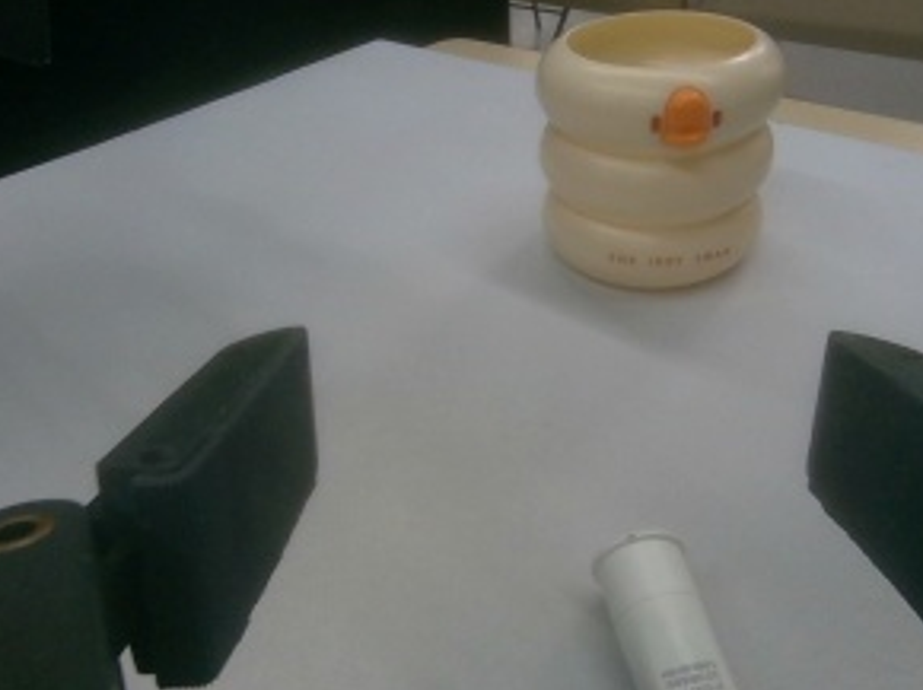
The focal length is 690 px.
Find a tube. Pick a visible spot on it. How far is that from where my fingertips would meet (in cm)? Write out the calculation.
Where the fingertips would meet: at (553, 361), depth ~ 11.2 cm
Tube: at (663, 618), depth ~ 17.1 cm
Ahead = object depth - fingertip depth = 17.1 - 11.2 = 5.9 cm
Right of the fingertips ~ 3.2 cm
Down from the fingertips ~ 6.7 cm
Total distance = sqrt(ahead**2 + right**2 + down**2) = sqrt(5.9**2 + 3.2**2 + 6.7**2) = 9.5 cm
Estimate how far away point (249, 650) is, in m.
0.196
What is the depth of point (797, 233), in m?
0.349
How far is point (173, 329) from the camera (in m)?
0.321
